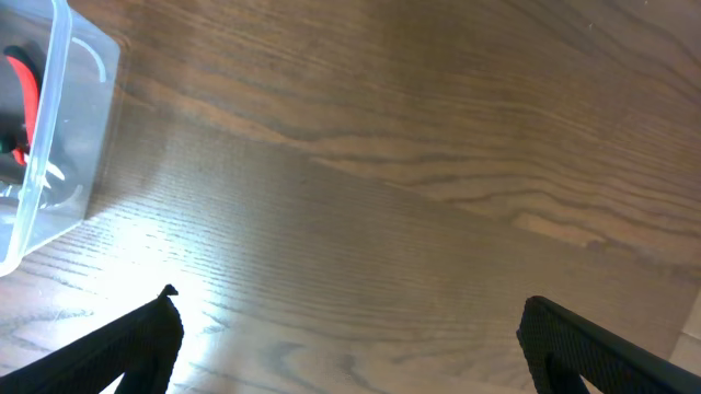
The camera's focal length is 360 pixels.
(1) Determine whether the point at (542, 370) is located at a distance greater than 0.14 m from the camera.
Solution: No.
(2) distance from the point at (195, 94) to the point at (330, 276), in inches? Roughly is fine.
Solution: 8 in or so.
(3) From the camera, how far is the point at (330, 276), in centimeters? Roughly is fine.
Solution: Roughly 35 cm from the viewpoint.
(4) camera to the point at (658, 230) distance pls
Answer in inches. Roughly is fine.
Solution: About 16 in from the camera.
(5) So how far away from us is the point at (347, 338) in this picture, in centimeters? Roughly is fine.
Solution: Close to 36 cm.
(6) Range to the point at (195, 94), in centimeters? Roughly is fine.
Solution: 31 cm from the camera.
